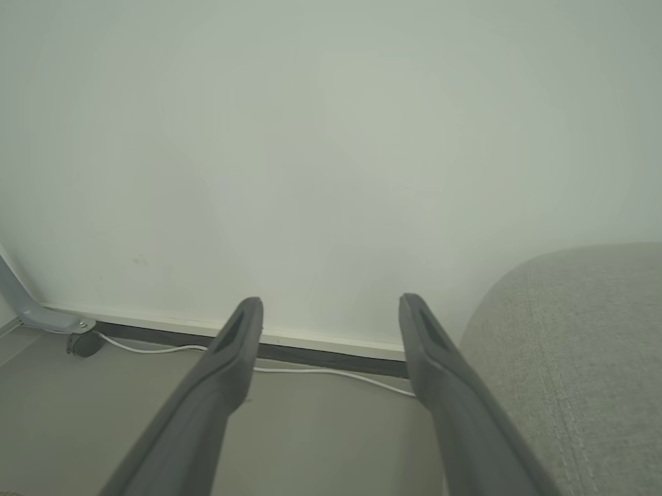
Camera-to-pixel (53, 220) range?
25.0 inches.
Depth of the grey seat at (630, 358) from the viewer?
6.2 inches.
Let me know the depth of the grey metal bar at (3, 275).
27.9 inches.
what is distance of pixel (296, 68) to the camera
15.6 inches.
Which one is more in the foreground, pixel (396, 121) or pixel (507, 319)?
Pixel (507, 319).
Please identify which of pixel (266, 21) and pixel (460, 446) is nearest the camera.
Pixel (460, 446).
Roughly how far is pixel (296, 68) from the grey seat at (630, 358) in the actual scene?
15.6 inches.
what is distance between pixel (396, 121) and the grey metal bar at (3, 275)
34.6 inches.
